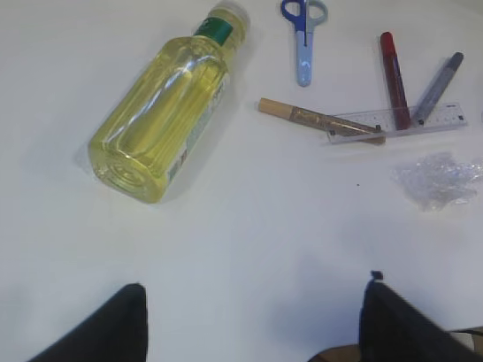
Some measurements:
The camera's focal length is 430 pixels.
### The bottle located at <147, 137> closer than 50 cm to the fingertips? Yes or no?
Yes.

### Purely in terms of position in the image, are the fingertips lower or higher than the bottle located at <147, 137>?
Lower.

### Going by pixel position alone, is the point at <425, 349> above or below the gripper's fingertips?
Below.

